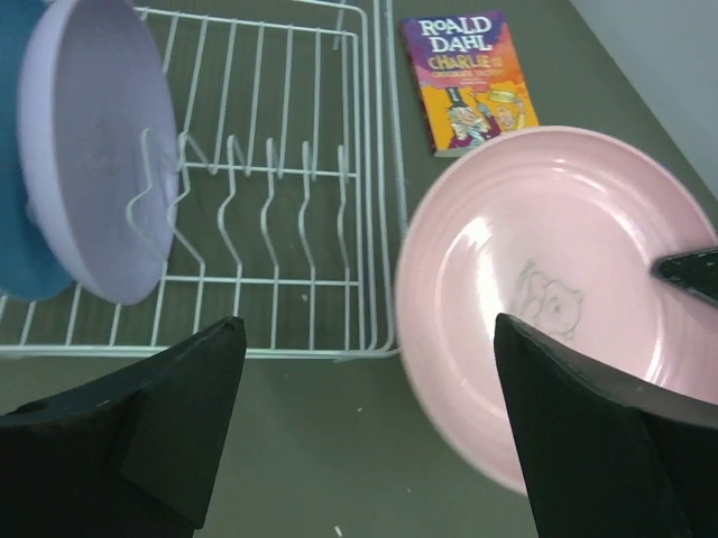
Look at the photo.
Which side of the image, right or left, is farther from the blue plate @ <30, 274>?
a) left
b) right
Answer:
b) right
Suppose the right side of the image were blacked out. Would the part of the blue plate @ <30, 274> be hidden?
a) yes
b) no
Answer:
b) no
Of two statements, 'the pink plate @ <544, 226> is left of the centre' and 'the pink plate @ <544, 226> is right of the centre', which is true, the second or the first?
a) the second
b) the first
Answer:
a) the second
